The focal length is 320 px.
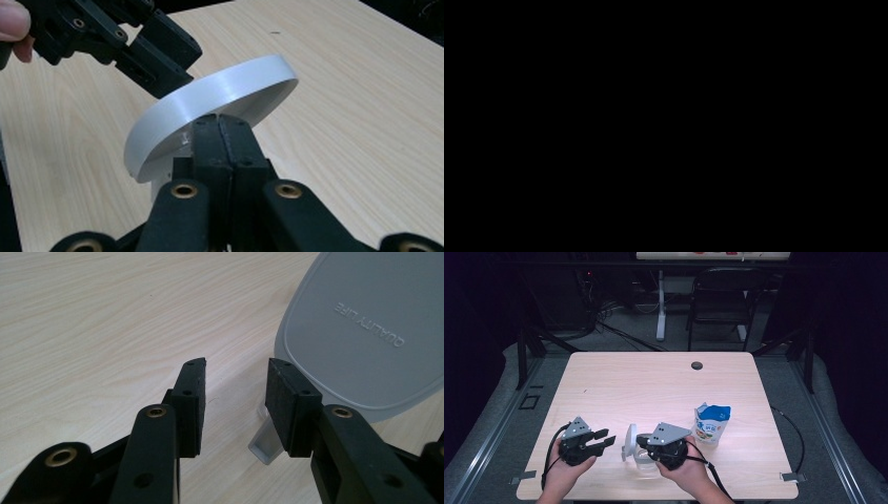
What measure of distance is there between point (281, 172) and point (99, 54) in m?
0.20

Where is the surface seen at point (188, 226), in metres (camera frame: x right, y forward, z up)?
(-0.006, 0.060, -0.019)

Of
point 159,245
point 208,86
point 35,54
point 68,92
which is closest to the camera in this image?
point 159,245

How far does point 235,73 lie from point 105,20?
0.273 ft

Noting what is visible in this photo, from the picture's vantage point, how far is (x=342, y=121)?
36.3 centimetres

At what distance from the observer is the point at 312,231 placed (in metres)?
0.06

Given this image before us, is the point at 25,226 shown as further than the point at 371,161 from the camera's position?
No

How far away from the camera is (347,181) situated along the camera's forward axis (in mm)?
308

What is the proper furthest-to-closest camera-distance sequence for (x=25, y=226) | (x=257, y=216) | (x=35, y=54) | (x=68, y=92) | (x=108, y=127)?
(x=35, y=54) > (x=68, y=92) > (x=108, y=127) > (x=25, y=226) > (x=257, y=216)

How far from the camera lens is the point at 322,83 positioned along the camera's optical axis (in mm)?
404

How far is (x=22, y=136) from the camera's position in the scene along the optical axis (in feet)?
0.95

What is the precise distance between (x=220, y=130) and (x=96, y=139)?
23.6cm

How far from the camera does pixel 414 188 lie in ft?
1.03

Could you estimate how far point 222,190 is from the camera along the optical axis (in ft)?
0.26

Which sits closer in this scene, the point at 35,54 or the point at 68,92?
the point at 68,92

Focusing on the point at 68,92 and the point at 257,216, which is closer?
the point at 257,216

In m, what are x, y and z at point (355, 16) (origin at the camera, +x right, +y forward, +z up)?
(0.217, 0.537, 0.179)

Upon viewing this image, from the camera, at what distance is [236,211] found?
7.9 centimetres

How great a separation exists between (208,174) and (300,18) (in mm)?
487

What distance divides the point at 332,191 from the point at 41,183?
10.20 inches

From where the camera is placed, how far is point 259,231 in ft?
0.25

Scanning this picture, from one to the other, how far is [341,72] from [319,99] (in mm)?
71

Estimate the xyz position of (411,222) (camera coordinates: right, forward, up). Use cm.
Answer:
(16.1, 28.8, -8.2)
